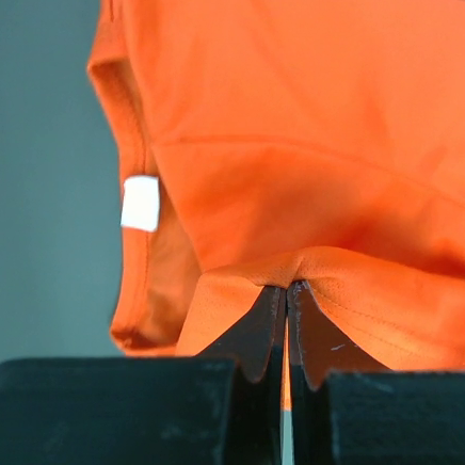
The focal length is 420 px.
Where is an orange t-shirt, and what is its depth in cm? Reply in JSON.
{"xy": [399, 146], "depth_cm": 18.9}
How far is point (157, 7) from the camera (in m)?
0.16
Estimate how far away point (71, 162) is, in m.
0.20
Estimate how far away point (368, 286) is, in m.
0.16
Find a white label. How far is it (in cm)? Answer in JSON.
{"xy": [141, 189], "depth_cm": 19.5}
